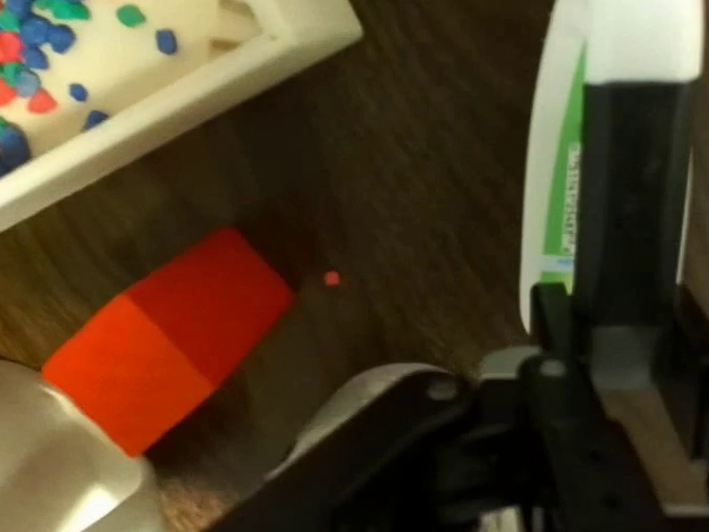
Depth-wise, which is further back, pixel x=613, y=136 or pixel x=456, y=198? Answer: Pixel x=456, y=198.
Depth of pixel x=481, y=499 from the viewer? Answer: 121 millimetres.
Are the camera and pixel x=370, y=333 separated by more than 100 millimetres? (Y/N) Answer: Y.
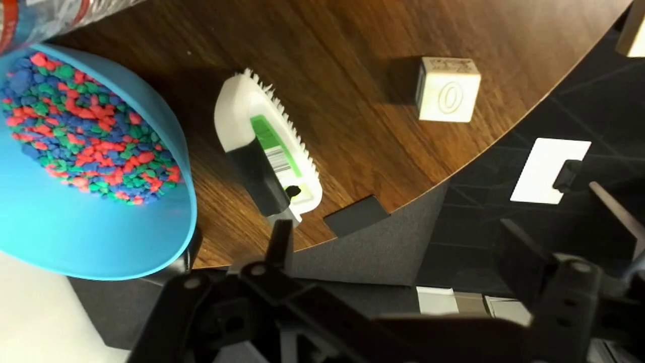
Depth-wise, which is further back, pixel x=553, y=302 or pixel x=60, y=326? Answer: Pixel x=60, y=326.
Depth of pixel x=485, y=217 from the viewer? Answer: 1621 millimetres.
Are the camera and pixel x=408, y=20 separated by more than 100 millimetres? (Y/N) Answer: Y.
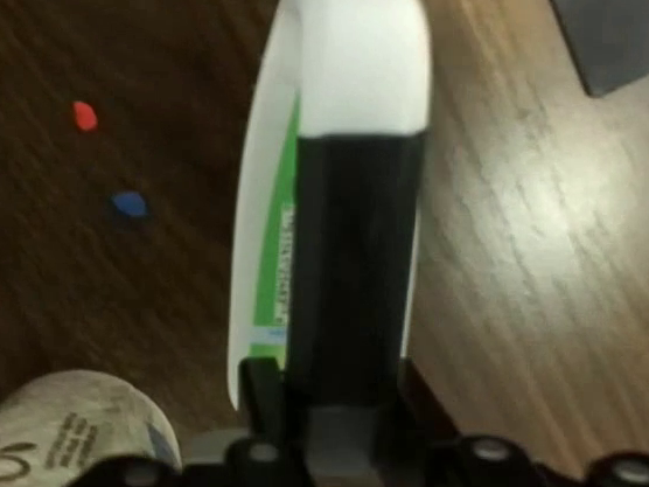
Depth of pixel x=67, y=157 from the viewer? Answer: 235 millimetres.
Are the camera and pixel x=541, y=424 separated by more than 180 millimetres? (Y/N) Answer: Y.
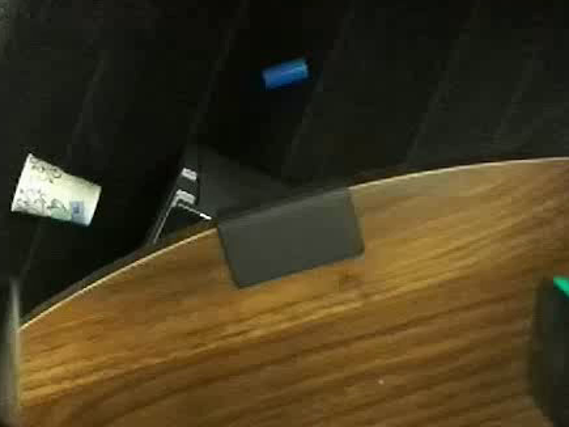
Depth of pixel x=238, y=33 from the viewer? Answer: 1115 millimetres.
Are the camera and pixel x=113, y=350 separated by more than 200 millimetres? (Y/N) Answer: Y.
